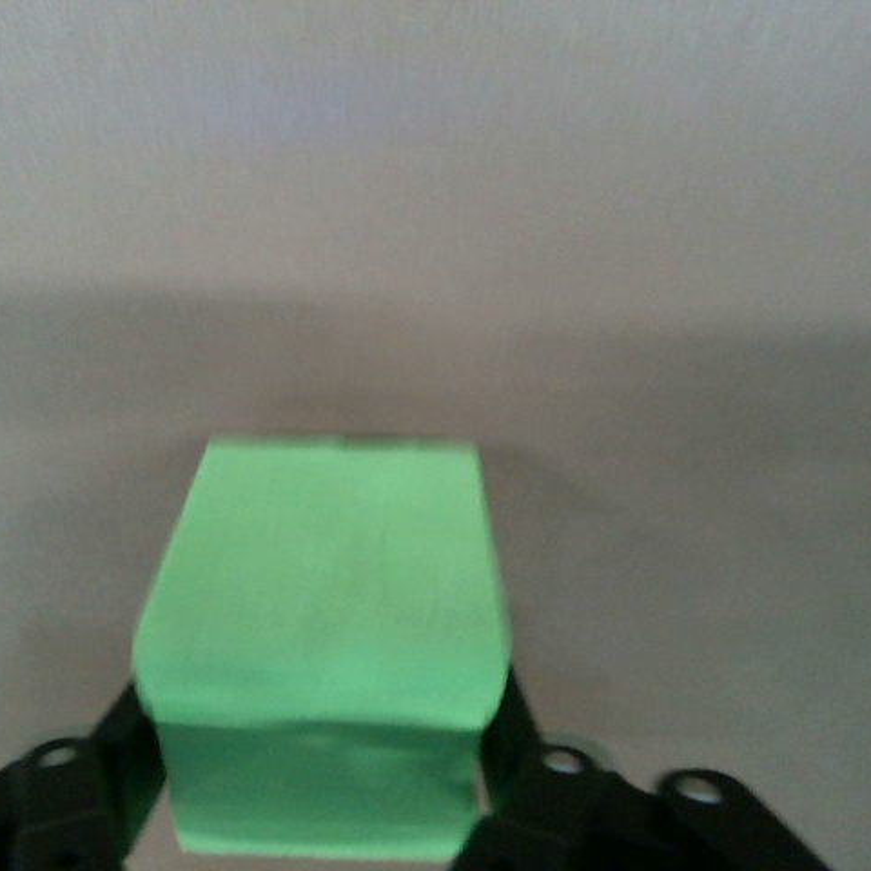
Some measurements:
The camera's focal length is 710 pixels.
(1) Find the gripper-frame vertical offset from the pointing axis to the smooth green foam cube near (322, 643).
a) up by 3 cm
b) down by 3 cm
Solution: a
